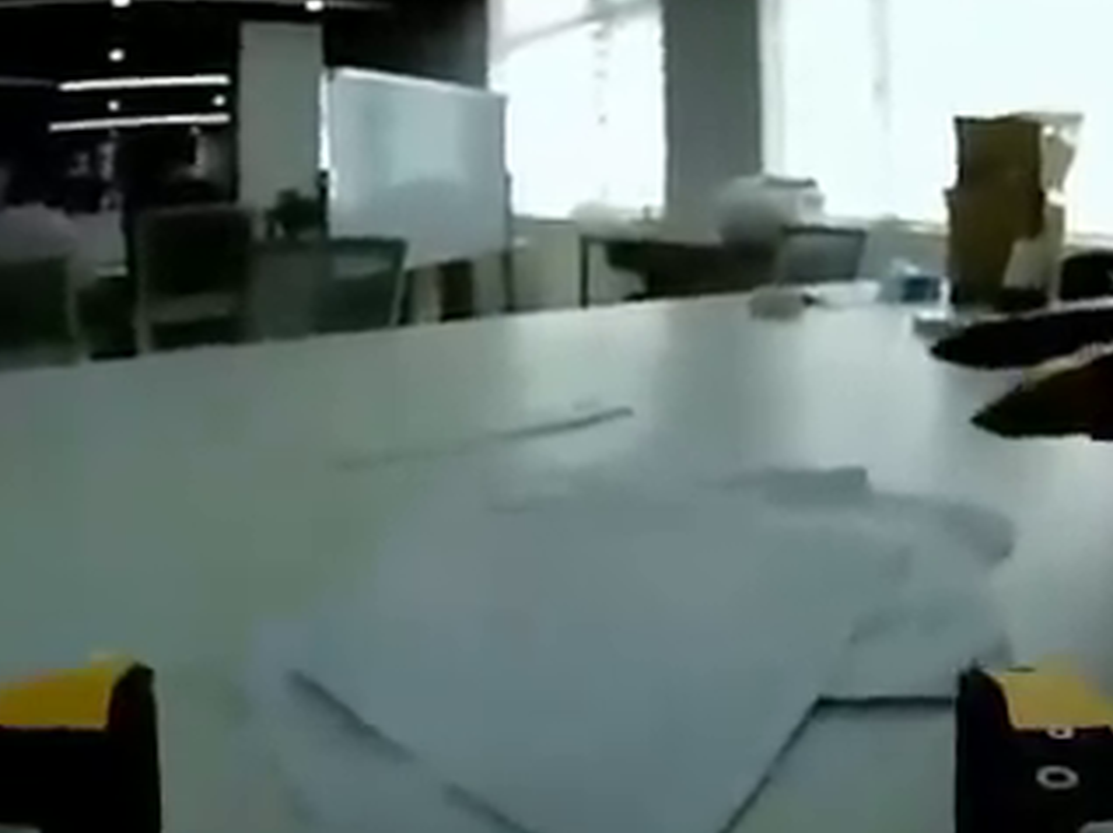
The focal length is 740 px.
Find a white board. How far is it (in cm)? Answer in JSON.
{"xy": [418, 148], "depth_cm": 227.3}
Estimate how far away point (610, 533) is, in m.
0.444
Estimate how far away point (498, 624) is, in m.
0.339
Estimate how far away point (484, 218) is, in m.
2.636
